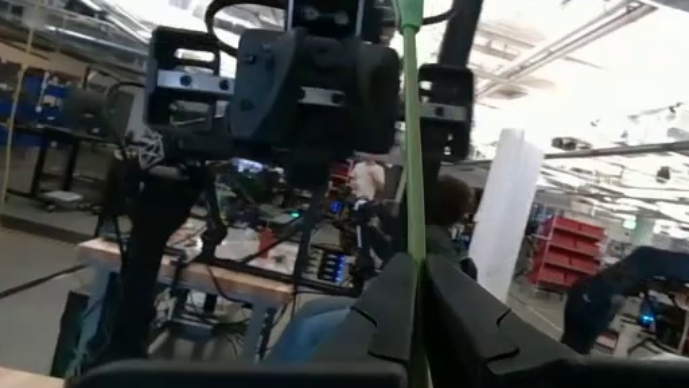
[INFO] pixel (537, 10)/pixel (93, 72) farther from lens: pixel (93, 72)
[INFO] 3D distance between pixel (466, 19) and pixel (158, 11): 5.30 m
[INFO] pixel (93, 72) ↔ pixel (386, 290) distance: 6.62 m
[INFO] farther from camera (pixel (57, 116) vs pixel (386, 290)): pixel (57, 116)
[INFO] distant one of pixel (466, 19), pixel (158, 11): pixel (158, 11)
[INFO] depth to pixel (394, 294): 0.08 m
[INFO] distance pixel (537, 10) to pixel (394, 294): 3.89 m
